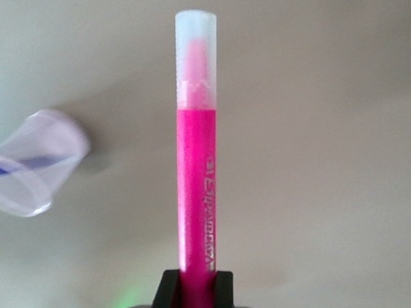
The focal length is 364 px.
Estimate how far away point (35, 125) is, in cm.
42.3
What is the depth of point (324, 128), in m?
0.362
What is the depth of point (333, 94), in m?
0.336
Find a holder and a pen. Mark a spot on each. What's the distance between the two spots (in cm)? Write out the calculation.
Holder: pixel (33, 163), depth ≈ 38.8 cm
Pen: pixel (196, 170), depth ≈ 14.0 cm
Offset across the image ≈ 19.5 cm
Depth offset = 38.8 - 14.0 = 24.8 cm
Total distance = √(offset across the image² + depth offset²) = √(19.5² + 24.8²) = 31.5 cm
